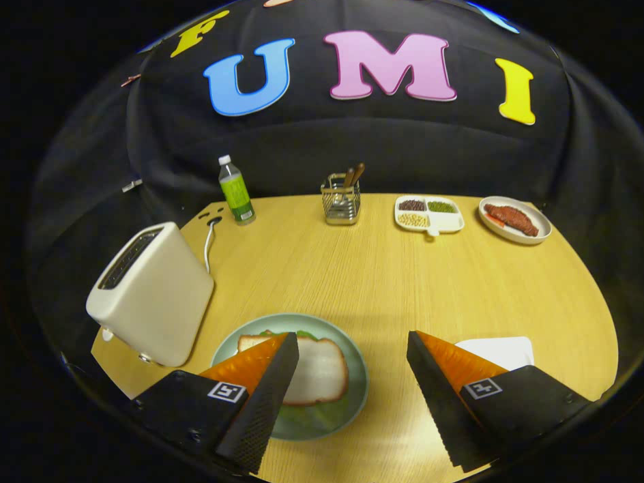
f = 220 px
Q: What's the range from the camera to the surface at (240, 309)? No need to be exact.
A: about 34 cm
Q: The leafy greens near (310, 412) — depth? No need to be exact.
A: about 17 cm
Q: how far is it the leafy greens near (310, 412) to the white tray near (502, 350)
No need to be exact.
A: about 25 cm
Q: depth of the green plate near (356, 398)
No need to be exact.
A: about 18 cm
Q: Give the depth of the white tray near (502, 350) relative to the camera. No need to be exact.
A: about 18 cm
